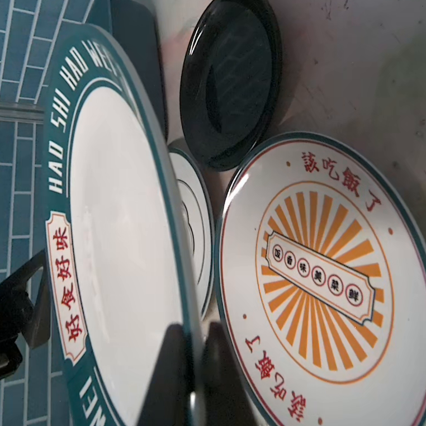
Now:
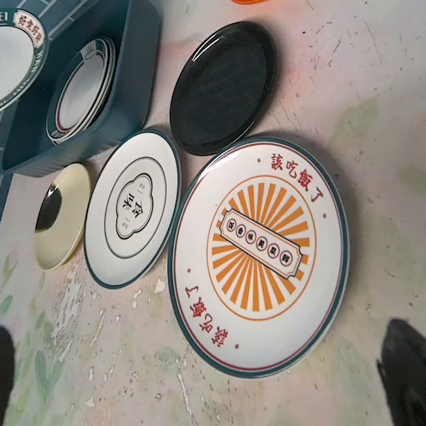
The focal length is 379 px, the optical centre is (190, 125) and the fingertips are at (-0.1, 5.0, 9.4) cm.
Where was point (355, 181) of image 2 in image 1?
[424, 168]
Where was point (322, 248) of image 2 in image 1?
[398, 277]
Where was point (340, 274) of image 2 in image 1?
out of view
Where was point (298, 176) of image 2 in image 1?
[341, 177]
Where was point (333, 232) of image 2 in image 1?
[407, 253]
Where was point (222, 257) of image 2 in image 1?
[277, 296]
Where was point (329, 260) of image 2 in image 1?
[412, 295]
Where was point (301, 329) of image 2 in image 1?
[401, 399]
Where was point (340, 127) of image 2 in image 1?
[383, 91]
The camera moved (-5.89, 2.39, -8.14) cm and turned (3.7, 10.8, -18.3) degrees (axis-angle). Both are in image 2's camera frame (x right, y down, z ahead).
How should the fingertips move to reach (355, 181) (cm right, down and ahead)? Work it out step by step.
In image 1: (424, 168)
Lens distortion: small
Without the rotation = (424, 168) rotated by (-3.7, -10.8, 18.3) degrees = (312, 244)
Disparity in y = 244 - 181 = 63 px
Pixels from centre = 244 - 125 = 119 px
Depth = (focal length × move down - pixels from centre × move ahead) / disparity = (379 × 2.39 - 119 × (-8.14)) / 63 = (905.81 - (-968.66)) / 63 = 1874.47 / 63 = 29.8 cm
Right of the camera ≈ 13.0 cm
Down from the camera ≈ 4.1 cm
From the fingertips = (right, down, depth) - fingertips = (13.0, 4.1, 29.8) - (-0.1, 5.0, 9.4) = (13.1, -0.9, 20.4) cm
If I closed now, would that point be between the fingertips? no
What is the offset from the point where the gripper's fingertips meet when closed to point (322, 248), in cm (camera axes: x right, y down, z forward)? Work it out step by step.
In image 1: (398, 277)
Lens distortion: small
Without the rotation = (398, 277) rotated by (-3.7, -10.8, 18.3) degrees = (261, 340)
Disparity in y = 340 - 248 = 92 px
Pixels from centre = 340 - 125 = 215 px
Depth = (focal length × move down - pixels from centre × move ahead) / disparity = (379 × 2.39 - 215 × (-8.14)) / 92 = (905.81 - (-1750.1)) / 92 = 2655.91 / 92 = 28.9 cm
Right of the camera ≈ 10.1 cm
Down from the camera ≈ 8.7 cm
From the fingertips = (right, down, depth) - fingertips = (10.1, 8.7, 28.9) - (-0.1, 5.0, 9.4) = (10.2, 3.7, 19.5) cm
If I closed now, would that point be between the fingertips? no
